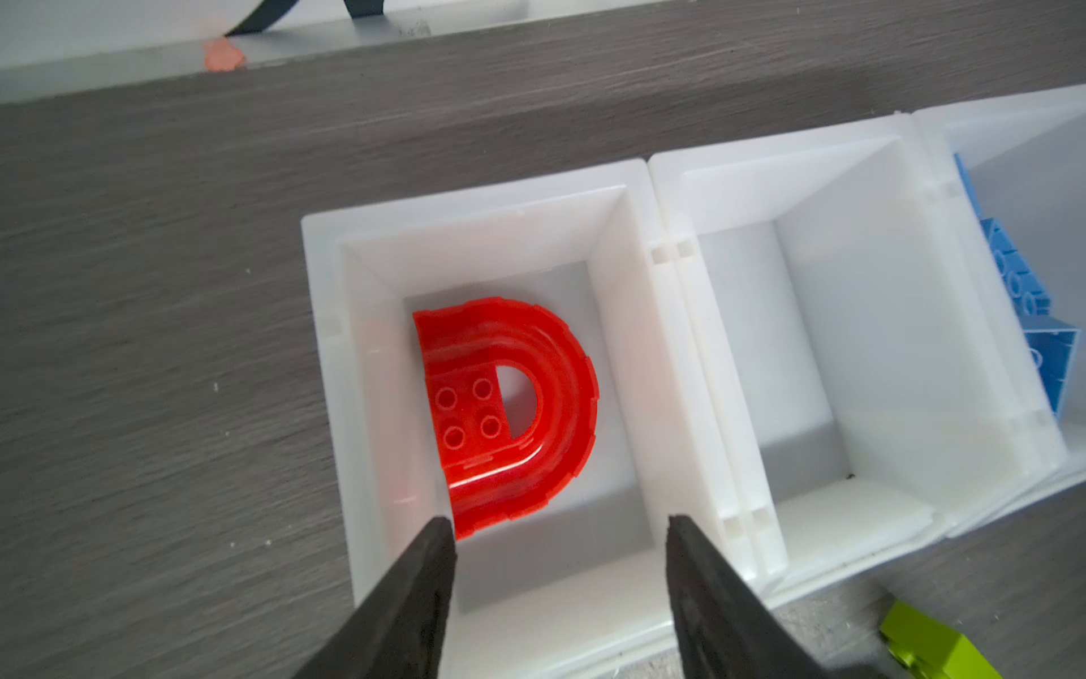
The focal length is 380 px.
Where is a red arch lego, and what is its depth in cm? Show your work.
Position in the image: (546, 352)
Edges: (434, 426), (598, 395)
Span in the image = √((598 − 434)² + (426 − 395)²) = 167 px
Physical span ≈ 7.6 cm
Distance = focal length × physical span ÷ span in the image = 380 × 7.6 ÷ 167 = 17.3 cm
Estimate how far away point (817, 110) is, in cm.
25.2
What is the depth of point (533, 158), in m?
0.22
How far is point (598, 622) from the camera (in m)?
0.15
